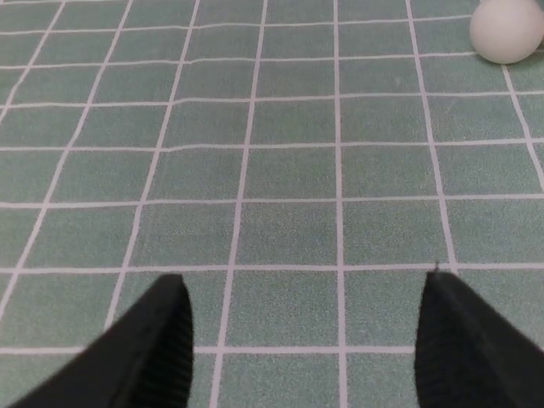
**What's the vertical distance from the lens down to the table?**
23.3 centimetres

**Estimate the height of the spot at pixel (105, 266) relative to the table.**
0.0 centimetres

